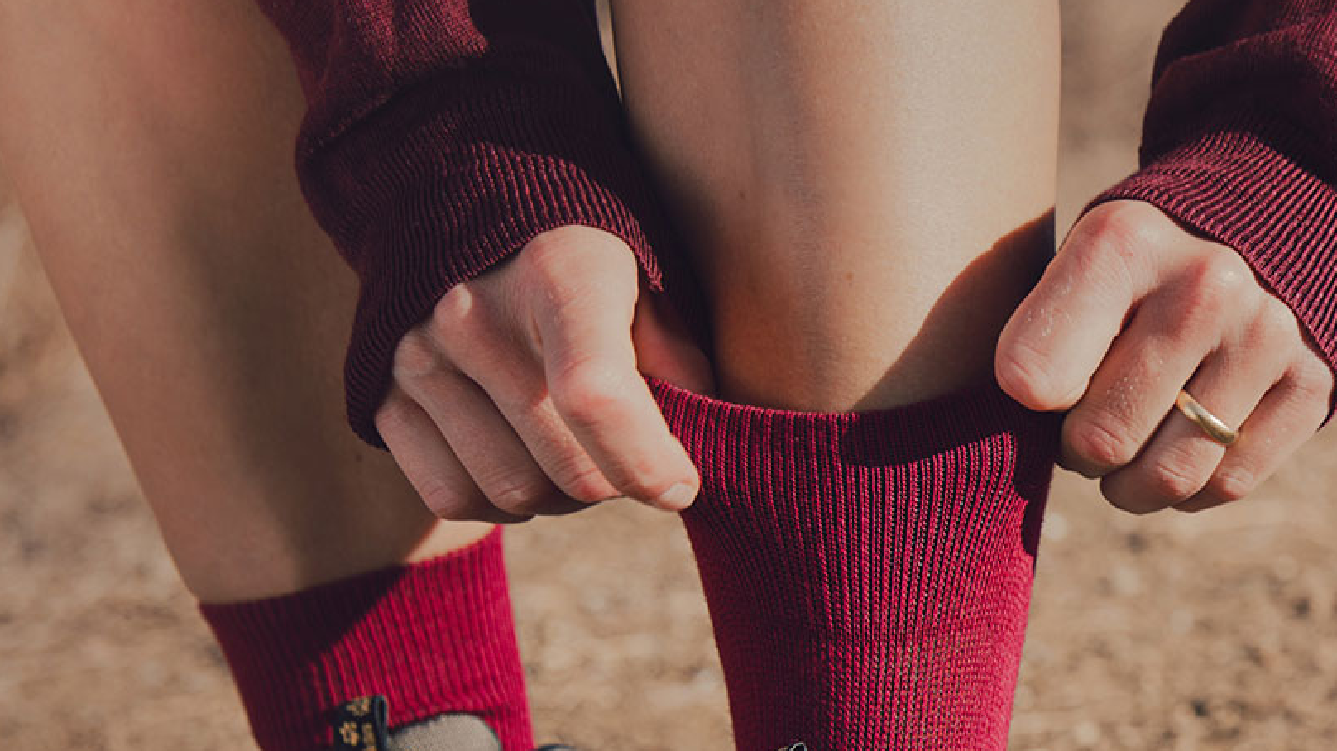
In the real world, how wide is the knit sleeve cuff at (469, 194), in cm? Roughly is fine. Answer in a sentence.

The width of the knit sleeve cuff at (469, 194) is 7cm.

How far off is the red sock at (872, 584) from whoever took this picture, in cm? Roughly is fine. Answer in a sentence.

The z-distance from the camera to the red sock at (872, 584) is 67cm.

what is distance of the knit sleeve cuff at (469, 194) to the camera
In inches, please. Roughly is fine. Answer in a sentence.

The knit sleeve cuff at (469, 194) lies at roughly 25in from the camera.

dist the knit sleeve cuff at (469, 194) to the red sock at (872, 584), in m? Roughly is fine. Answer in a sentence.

The knit sleeve cuff at (469, 194) and the red sock at (872, 584) sit about 0.12m from each other.

